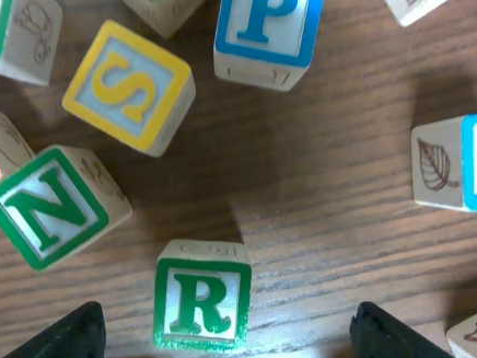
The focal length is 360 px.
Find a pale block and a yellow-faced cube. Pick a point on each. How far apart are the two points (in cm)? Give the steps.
Pale block: at (265, 33), depth ≈ 10.6 cm
Yellow-faced cube: at (131, 91), depth ≈ 10.6 cm
Offset in the image plane ≈ 4.3 cm
Depth offset = 10.6 - 10.6 = 0.0 cm
Total distance = sqrt(offset in the image plane^2 + depth offset^2) = sqrt(4.3^2 + 0.0^2) = 4.3 cm
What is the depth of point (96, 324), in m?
0.091
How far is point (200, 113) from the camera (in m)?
0.137
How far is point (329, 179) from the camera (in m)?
0.139
